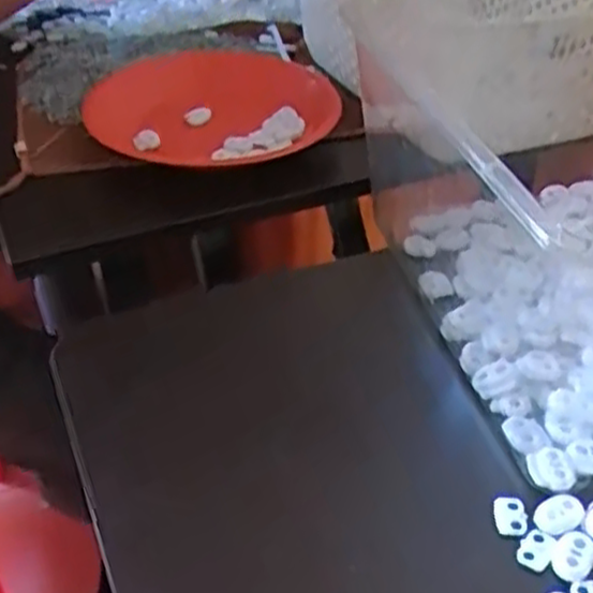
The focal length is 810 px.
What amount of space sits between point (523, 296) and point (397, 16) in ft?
1.655

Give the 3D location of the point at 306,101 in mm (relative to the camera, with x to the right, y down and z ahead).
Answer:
(8, -165, 679)

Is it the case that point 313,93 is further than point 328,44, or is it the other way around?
point 328,44

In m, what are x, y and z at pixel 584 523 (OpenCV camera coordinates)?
(0.121, 0.095, 0.339)

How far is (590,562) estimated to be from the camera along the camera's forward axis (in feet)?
1.070

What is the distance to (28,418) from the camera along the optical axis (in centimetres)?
76.6

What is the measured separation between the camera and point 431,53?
2.875 feet

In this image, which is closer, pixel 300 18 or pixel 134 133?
pixel 134 133

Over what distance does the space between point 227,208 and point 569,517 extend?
322 millimetres

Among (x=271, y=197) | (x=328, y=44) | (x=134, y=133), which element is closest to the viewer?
(x=271, y=197)

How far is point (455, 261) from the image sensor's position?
500 mm

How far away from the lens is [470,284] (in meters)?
0.470

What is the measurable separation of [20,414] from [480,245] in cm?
46.9

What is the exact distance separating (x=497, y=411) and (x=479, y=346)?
1.63 inches

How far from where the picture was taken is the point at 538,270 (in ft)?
1.505

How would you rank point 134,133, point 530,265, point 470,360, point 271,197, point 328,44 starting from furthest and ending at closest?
1. point 328,44
2. point 134,133
3. point 271,197
4. point 530,265
5. point 470,360

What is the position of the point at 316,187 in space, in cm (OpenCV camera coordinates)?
(1.5, -8.0, 59.0)

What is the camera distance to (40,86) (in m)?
0.743

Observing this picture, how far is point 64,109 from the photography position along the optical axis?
0.764 meters

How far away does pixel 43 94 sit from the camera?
0.748 metres

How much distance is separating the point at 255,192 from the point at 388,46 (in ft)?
1.222

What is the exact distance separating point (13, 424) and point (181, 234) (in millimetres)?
307
